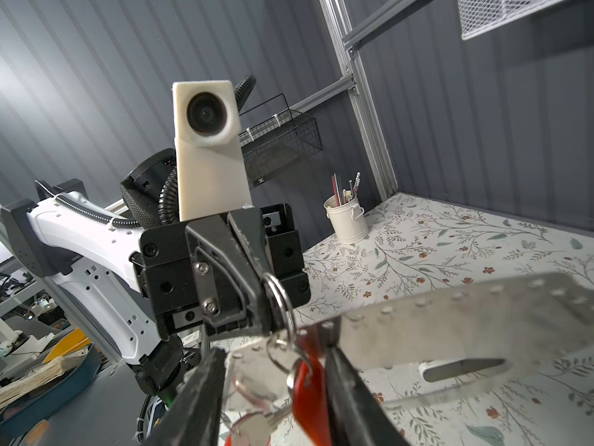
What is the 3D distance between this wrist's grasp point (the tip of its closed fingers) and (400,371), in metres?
0.38

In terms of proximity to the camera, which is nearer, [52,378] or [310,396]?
[310,396]

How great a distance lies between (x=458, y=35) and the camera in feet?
1.66

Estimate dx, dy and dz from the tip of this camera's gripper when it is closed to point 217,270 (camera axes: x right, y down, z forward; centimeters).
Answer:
(-3.5, -2.4, 3.9)

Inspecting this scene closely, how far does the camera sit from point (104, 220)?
308 millimetres

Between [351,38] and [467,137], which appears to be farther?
[351,38]

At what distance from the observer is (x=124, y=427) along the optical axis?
50.6 centimetres

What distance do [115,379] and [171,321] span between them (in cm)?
73.8

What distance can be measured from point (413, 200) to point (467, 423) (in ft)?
1.84

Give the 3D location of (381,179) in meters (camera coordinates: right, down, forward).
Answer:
(0.289, -0.143, 0.901)

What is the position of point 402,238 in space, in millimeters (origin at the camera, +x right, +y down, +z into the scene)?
(261, 34, 653)

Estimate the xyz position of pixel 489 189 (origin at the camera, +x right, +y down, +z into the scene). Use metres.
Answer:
(0.438, -0.073, 0.614)

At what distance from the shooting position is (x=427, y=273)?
0.53 meters

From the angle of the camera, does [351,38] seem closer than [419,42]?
No

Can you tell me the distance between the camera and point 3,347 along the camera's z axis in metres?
0.89

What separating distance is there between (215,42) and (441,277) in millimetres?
743

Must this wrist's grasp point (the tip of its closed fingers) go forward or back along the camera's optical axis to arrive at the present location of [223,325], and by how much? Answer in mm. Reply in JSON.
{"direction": "forward", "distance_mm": 35}

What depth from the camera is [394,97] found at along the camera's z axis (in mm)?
718

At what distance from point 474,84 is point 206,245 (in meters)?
0.63

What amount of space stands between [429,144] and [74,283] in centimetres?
81.9

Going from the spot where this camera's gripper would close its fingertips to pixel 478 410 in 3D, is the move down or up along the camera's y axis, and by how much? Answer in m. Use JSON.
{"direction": "down", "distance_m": 0.161}

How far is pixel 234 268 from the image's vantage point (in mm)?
102

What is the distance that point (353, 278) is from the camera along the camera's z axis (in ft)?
1.98

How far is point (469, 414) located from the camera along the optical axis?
1.065 ft

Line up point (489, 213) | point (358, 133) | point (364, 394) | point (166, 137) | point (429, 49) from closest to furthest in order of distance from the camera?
point (364, 394) → point (429, 49) → point (489, 213) → point (166, 137) → point (358, 133)

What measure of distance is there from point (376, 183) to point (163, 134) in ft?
2.30

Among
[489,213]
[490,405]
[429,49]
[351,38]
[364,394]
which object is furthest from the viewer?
[351,38]
